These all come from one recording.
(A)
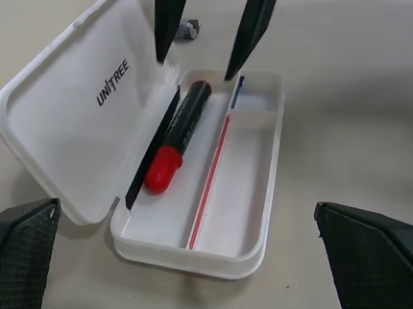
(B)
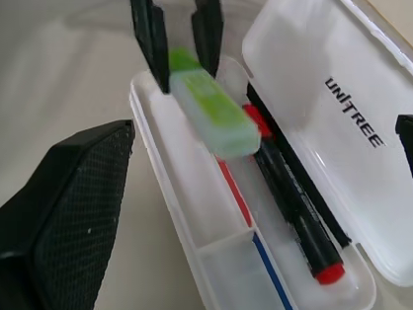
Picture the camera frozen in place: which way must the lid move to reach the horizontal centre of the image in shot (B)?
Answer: left
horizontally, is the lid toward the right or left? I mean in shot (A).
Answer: left
